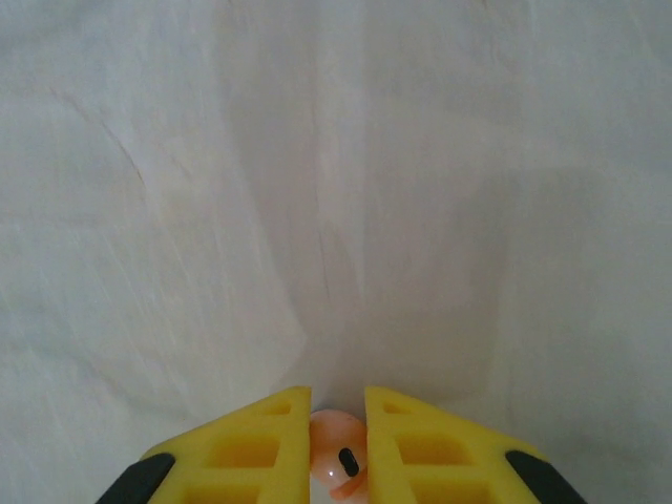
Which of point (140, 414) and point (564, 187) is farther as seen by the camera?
point (140, 414)

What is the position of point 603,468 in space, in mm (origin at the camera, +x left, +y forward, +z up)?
(-52, 78, -41)

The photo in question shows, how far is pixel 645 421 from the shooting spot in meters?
0.075

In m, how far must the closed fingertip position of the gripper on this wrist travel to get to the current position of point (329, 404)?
0.007

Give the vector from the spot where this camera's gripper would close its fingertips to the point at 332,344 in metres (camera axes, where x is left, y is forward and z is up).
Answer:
(0.001, 0.006, 0.013)

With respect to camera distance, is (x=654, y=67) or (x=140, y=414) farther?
(x=140, y=414)

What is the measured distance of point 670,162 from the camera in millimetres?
71

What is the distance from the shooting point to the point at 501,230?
8.2 cm

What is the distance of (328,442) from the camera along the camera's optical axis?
9.0 cm

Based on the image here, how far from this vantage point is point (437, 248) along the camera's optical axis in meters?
0.088

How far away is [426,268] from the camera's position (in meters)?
0.089

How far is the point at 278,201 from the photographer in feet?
0.333

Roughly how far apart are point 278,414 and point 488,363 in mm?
44

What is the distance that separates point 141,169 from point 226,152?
0.030 metres

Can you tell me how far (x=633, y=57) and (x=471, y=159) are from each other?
3.1 centimetres

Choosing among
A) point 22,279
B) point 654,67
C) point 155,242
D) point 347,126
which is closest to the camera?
point 654,67

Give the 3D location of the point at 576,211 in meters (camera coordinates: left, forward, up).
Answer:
(-0.046, 0.077, 0.008)

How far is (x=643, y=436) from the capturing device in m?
0.075

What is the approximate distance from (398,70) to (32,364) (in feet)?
0.504

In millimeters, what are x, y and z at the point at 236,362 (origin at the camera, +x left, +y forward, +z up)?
(25, 110, -29)

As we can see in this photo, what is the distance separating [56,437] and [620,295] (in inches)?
6.76

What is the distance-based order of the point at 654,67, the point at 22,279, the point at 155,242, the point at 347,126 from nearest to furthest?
the point at 654,67
the point at 347,126
the point at 155,242
the point at 22,279

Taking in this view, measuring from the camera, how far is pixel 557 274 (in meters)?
0.079

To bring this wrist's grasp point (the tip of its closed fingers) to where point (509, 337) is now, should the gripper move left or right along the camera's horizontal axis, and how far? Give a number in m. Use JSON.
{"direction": "right", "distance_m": 0.035}

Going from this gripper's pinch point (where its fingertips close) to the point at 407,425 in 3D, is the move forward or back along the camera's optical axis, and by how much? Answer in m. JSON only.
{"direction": "back", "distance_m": 0.021}

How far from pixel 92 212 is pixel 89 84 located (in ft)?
0.127

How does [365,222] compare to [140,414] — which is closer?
[365,222]
